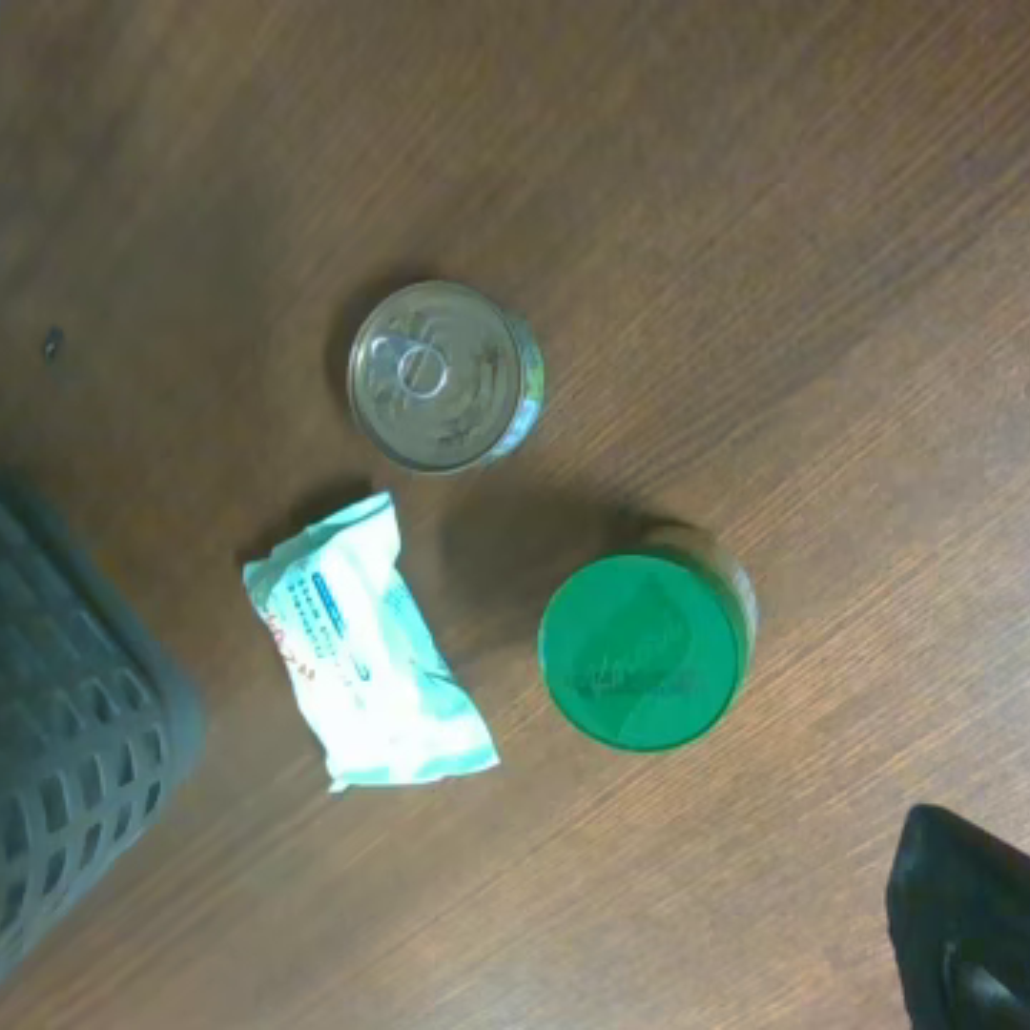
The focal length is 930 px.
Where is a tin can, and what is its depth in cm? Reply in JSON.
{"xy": [444, 370], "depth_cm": 36.8}
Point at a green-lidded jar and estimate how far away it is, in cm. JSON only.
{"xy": [648, 633], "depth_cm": 29.7}
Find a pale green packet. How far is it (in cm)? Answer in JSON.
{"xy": [387, 710], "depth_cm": 38.4}
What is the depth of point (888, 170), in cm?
33.0
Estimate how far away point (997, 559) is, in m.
0.329
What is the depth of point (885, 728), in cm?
34.9
